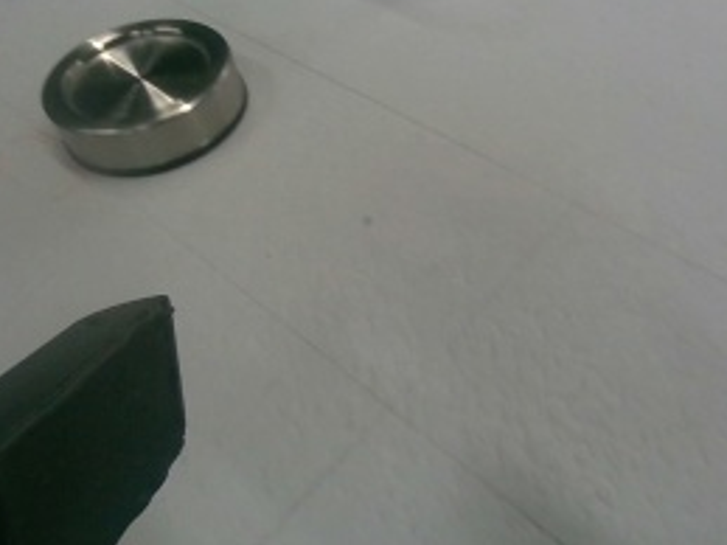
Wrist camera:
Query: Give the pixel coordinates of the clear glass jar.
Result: Not visible.
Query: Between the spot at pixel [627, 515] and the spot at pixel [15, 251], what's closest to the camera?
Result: The spot at pixel [627, 515].
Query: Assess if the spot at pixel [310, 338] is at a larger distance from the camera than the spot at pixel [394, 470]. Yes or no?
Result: Yes.
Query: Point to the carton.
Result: No carton in this image.
